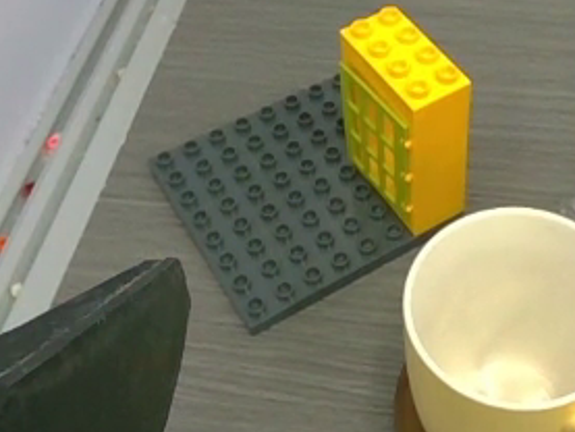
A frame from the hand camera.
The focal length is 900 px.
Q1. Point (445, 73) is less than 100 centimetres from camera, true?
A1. yep

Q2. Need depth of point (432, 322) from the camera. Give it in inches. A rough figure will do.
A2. The depth of point (432, 322) is 14 inches.

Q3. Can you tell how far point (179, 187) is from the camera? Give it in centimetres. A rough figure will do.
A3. The estimated depth of point (179, 187) from the camera is 51 centimetres.

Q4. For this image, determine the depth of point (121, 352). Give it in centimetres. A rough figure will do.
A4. Looking through the camera, point (121, 352) is about 13 centimetres away.

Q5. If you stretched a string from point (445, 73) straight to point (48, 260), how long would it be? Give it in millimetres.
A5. Measured in 3D, the distance from point (445, 73) to point (48, 260) is 237 millimetres.

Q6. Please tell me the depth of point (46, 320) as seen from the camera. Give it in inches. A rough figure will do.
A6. The distance from the camera to point (46, 320) is 5 inches.

